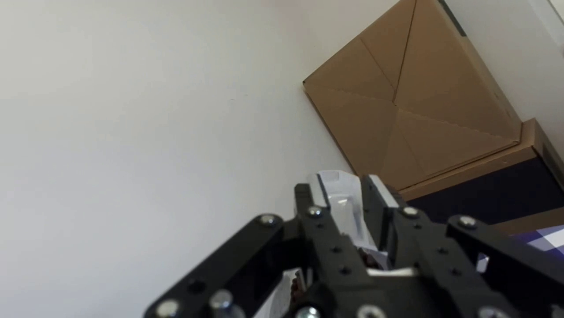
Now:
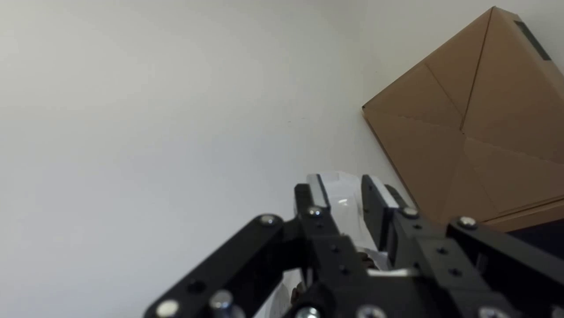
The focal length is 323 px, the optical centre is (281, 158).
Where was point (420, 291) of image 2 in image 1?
on the gripper
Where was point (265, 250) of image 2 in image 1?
on the gripper
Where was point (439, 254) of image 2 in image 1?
on the gripper
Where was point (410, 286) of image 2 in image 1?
on the gripper
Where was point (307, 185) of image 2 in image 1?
on the gripper
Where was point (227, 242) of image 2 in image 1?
on the gripper
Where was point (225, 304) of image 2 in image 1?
on the gripper
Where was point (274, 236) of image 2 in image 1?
on the gripper
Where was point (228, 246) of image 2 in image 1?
on the gripper
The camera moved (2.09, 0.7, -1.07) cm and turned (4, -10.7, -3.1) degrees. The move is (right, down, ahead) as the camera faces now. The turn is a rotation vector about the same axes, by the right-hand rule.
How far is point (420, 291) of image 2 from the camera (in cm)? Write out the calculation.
Same point in image 1: it moves with the camera, so can't triangulate
Depth ≈ 9.0 cm
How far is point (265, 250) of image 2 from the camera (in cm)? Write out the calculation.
Same point in image 1: it moves with the camera, so can't triangulate
Depth ≈ 10.7 cm
